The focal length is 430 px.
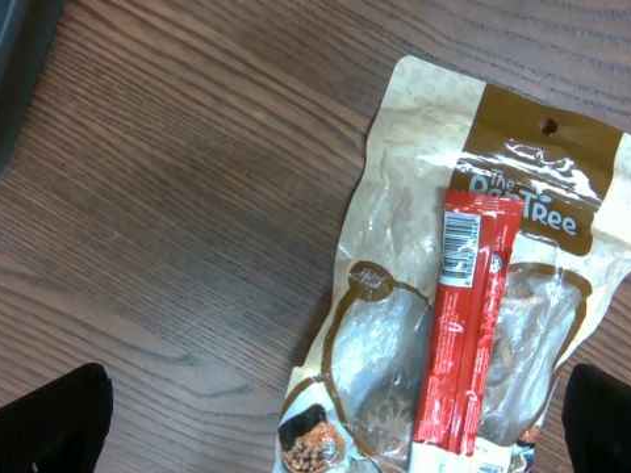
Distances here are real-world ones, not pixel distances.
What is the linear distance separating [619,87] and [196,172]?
0.700ft

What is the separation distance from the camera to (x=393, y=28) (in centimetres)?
20.1

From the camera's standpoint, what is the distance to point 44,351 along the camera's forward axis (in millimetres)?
257

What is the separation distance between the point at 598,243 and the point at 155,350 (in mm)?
239

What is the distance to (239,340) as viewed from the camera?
0.801 ft

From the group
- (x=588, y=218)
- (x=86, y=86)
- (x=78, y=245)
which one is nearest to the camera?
(x=588, y=218)

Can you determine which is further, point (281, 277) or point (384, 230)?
point (281, 277)

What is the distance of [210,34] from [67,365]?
0.21 metres

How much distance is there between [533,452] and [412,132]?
180 millimetres

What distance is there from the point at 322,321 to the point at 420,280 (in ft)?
0.20

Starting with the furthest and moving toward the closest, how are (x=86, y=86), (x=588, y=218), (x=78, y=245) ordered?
(x=78, y=245), (x=86, y=86), (x=588, y=218)

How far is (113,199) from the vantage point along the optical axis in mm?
232

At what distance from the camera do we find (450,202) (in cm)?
18.6

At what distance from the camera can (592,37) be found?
195 millimetres

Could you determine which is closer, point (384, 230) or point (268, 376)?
point (384, 230)

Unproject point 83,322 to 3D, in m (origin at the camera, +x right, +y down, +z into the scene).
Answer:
(-0.134, 0.050, 0.250)

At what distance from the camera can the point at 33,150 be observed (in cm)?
22.9

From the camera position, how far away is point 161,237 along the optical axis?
0.768 feet

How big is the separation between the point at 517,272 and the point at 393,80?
108 mm

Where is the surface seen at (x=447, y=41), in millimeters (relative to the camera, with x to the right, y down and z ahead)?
(63, -93, 201)

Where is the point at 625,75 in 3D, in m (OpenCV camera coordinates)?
(0.148, -0.077, 0.197)

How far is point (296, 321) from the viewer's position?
0.24 meters
